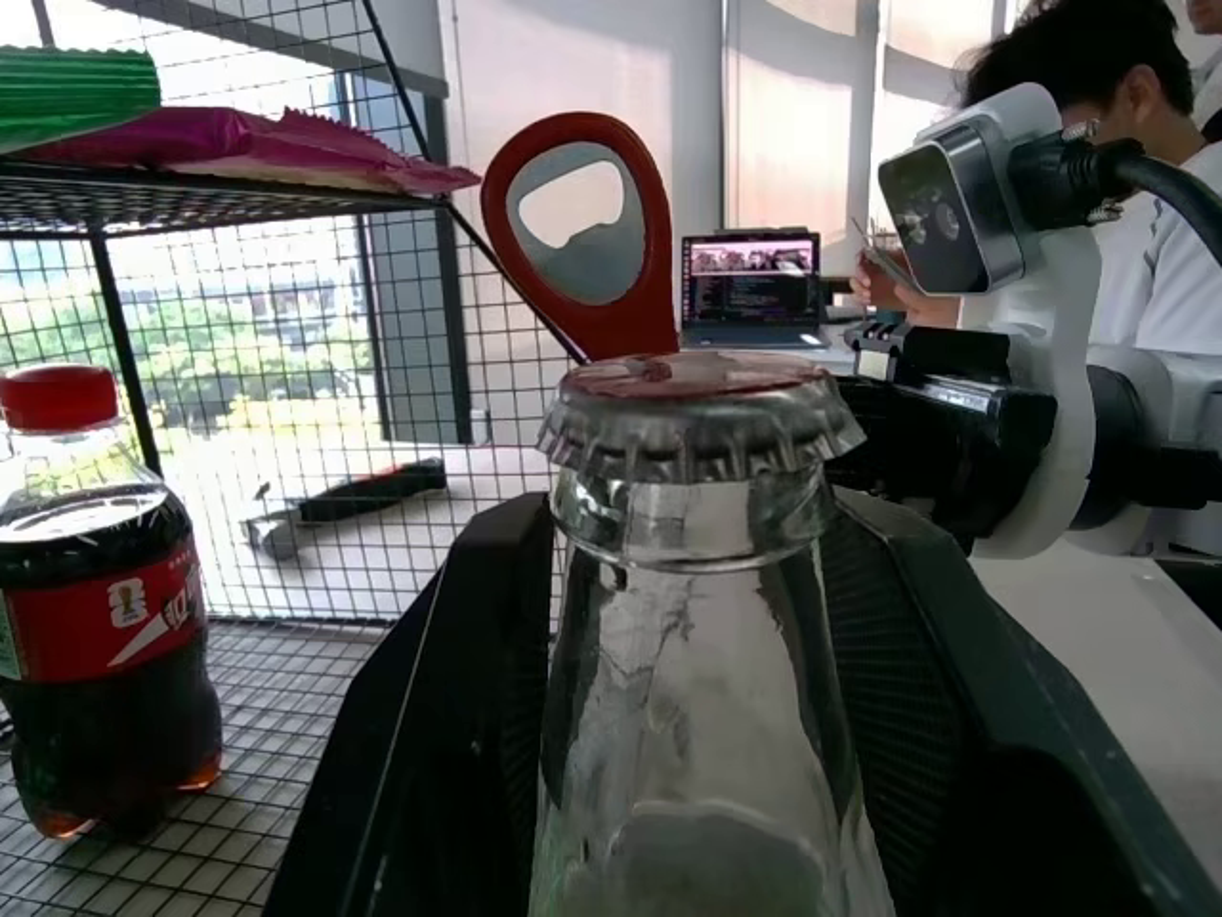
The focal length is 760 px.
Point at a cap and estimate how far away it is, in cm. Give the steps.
Location: (701, 415)
Edges: (547, 417), (852, 417)
Size in the image = 852 - 547 = 305 px
Actual size: about 3.2 cm
Distance = focal length * actual size / size in the image = 760 * 3.2 / 305 = 8.0 cm
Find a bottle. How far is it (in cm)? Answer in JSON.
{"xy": [107, 696], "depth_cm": 23.8}
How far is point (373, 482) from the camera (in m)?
0.571
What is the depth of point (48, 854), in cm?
24.7
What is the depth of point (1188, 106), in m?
0.889
